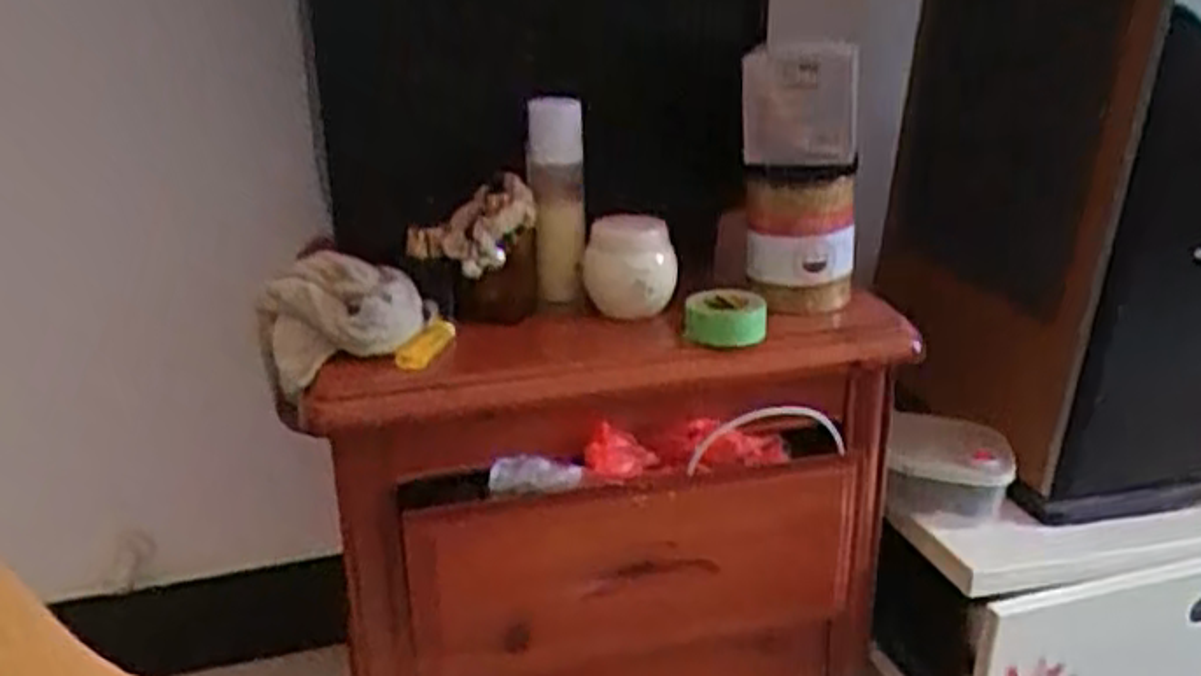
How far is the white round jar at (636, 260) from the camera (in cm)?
84.7
